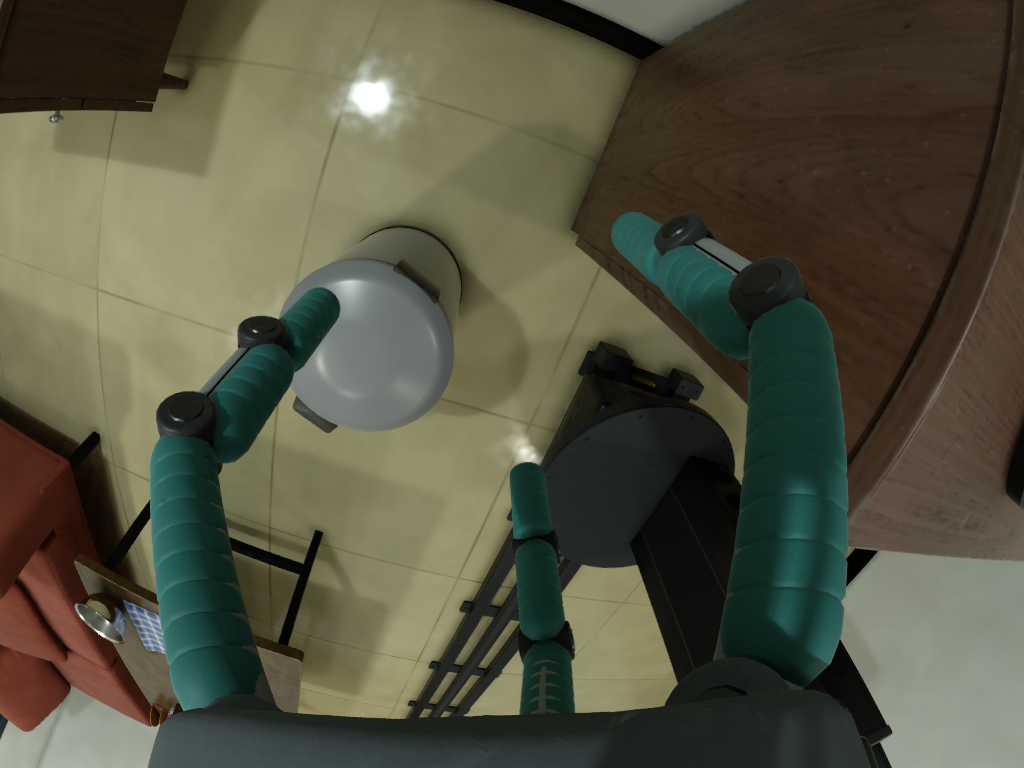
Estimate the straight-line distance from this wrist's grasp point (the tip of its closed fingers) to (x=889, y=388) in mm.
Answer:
192

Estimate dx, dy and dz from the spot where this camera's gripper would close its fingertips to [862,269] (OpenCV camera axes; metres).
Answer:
(0.205, -0.053, 0.030)

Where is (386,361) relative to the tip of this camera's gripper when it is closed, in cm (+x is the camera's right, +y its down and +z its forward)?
(-15.0, -1.6, 38.8)

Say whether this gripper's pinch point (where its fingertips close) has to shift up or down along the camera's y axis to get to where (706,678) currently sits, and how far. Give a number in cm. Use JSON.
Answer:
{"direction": "down", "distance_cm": 4.3}

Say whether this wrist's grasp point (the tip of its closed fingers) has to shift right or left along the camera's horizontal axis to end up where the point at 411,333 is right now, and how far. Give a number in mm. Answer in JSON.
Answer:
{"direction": "left", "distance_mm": 117}

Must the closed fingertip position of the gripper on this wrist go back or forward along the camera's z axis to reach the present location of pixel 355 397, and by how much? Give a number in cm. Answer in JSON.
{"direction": "forward", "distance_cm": 40.9}

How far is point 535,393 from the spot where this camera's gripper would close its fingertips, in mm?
869

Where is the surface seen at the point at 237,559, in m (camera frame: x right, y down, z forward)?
(-0.919, 0.588, 1.248)

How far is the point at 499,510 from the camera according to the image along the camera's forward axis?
1189 mm

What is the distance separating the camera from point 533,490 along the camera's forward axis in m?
0.185

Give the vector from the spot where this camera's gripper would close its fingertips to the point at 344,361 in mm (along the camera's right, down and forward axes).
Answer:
(-205, -17, 382)

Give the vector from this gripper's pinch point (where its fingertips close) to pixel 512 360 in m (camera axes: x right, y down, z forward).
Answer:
(0.008, -0.040, 0.825)

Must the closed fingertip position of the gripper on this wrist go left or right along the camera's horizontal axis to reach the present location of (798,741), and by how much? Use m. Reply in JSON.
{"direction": "right", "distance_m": 0.029}

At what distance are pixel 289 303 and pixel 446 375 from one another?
23.1 cm

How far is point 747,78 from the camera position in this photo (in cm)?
34.3

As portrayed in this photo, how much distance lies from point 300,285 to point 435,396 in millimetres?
234

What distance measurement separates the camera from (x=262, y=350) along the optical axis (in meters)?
0.110

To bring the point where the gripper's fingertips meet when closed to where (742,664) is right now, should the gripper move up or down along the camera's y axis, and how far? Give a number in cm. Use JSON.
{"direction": "down", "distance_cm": 4.1}

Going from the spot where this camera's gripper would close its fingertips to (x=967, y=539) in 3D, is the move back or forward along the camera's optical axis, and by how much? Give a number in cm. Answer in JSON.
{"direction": "forward", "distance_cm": 3.7}

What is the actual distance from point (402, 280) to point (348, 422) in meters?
0.217
